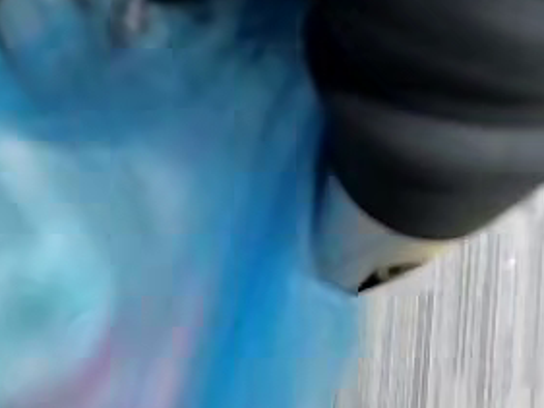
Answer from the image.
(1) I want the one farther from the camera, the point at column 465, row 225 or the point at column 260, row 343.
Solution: The point at column 260, row 343
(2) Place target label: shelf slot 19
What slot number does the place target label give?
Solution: The label gives slot 19.
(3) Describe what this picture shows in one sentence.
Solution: A blurry close-up shows a blue area with hints of teal and pink on the left, a black rounded object with a pale tip at the upper right, and a light streaked surface at the lower right.
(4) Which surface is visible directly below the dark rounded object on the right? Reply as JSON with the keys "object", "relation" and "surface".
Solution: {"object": "dark rounded object", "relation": "above", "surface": "grey streaked surface"}
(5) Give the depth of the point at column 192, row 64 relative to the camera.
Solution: Approximately 4 inches
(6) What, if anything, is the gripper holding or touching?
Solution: The view is too blurry and close to tell whether the gripper is holding or touching anything.
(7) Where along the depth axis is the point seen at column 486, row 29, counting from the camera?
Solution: Approximately 2 inches
